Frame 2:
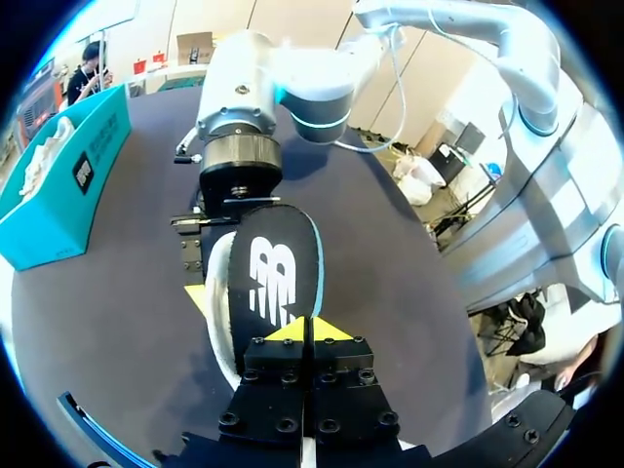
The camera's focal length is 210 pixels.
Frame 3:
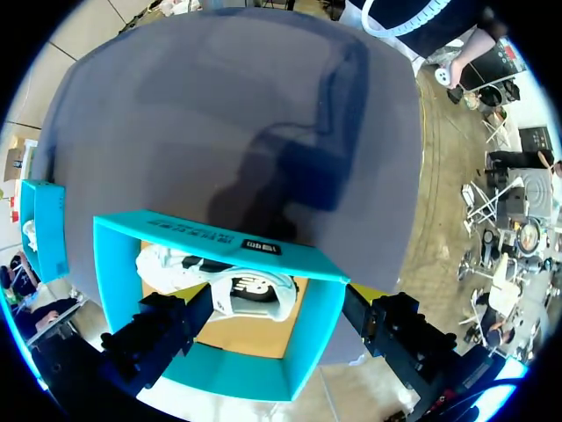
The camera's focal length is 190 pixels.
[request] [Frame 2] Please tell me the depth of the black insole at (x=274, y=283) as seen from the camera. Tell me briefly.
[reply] Its depth is about 117 millimetres.
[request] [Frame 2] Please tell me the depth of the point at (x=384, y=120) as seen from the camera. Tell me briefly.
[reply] Somewhere near 2103 millimetres.
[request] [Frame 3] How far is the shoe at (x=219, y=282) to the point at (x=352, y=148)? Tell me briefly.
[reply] My estimate is 334 millimetres.
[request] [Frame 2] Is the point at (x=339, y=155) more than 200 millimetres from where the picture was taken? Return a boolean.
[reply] True
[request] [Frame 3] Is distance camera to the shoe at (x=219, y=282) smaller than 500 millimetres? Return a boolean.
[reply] True
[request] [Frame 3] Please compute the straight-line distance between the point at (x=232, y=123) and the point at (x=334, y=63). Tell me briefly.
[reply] Close to 284 millimetres.
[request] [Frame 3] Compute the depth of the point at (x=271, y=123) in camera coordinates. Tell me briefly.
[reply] I'd say 318 millimetres.
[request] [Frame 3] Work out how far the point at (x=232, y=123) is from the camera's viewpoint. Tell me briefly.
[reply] About 312 millimetres.
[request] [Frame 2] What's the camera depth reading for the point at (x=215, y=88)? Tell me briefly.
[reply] 166 millimetres, roughly.
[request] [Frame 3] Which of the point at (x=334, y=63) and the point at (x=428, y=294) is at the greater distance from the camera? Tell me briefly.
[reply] The point at (x=428, y=294) is further.
